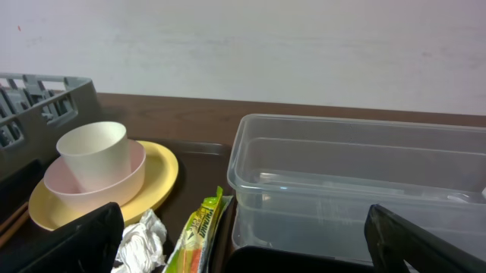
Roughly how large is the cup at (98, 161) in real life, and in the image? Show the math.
True size ~ 8.3 cm
Edges: (86, 125), (107, 186)
Apparent size = sqrt((107 - 86)**2 + (186 - 125)**2) = 65 px
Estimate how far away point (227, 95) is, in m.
0.62
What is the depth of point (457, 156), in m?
0.30
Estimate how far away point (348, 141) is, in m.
0.31
